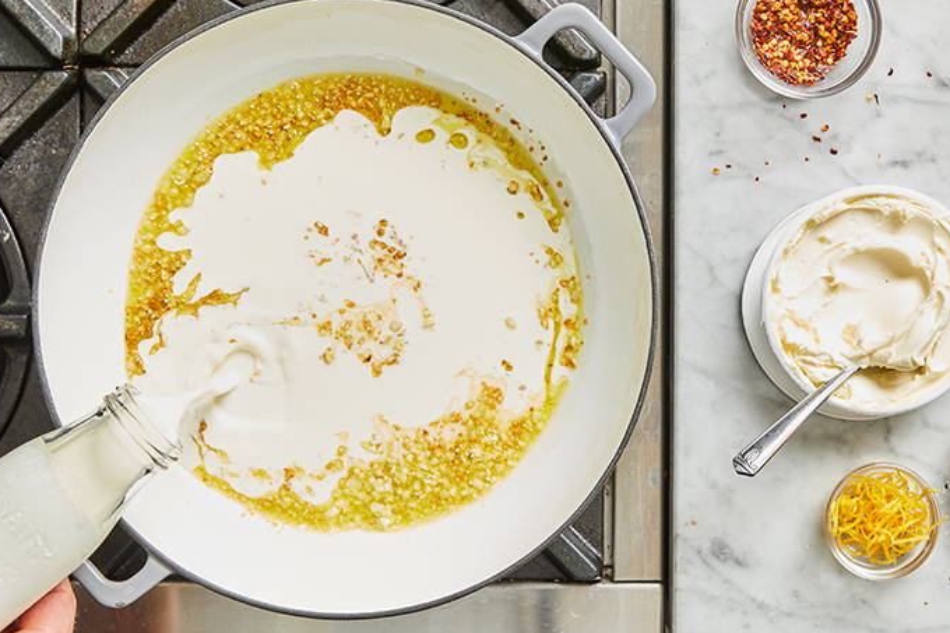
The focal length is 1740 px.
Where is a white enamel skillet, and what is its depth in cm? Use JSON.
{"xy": [454, 69], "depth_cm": 87.6}
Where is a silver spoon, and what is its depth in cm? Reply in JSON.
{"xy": [785, 426], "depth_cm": 81.8}
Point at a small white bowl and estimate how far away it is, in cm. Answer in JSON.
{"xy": [774, 350], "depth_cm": 84.3}
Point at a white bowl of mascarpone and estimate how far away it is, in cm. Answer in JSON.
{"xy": [868, 301], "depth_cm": 85.1}
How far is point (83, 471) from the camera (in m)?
0.76
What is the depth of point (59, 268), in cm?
85.3
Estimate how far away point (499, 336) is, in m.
0.87
